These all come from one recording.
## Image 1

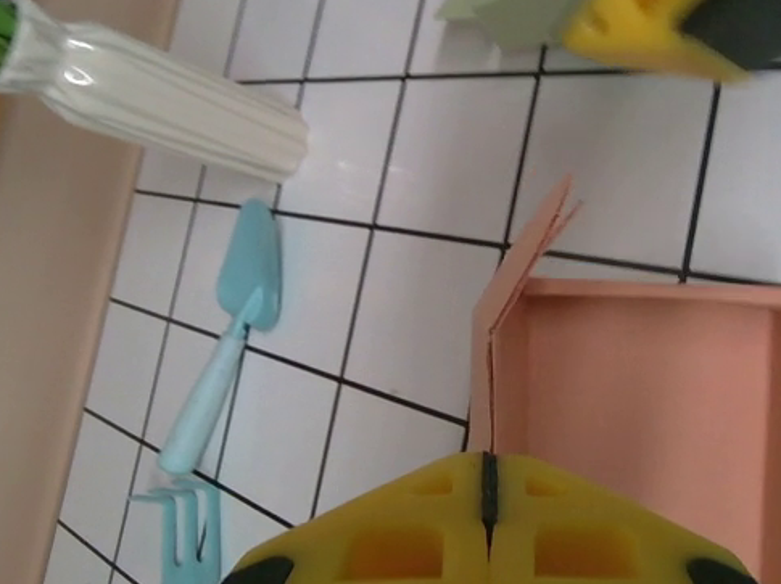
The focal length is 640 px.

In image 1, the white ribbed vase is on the left.
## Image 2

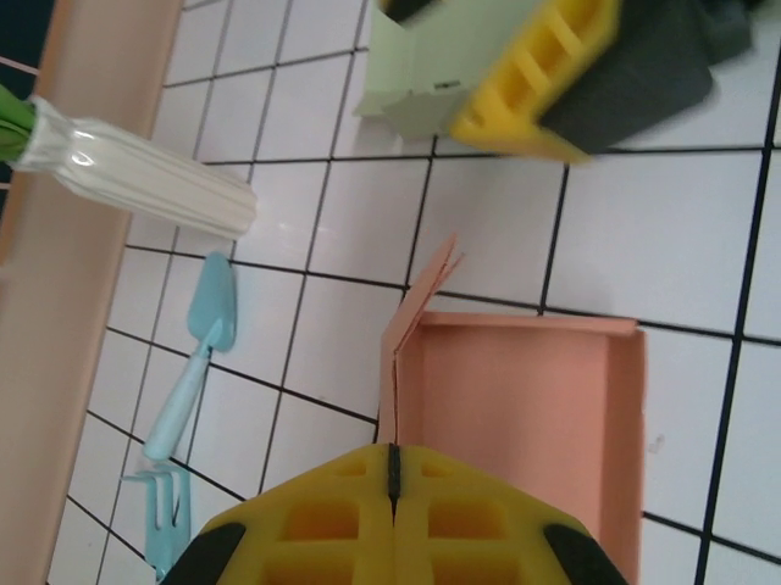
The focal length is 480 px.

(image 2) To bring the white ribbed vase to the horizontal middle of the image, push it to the right.
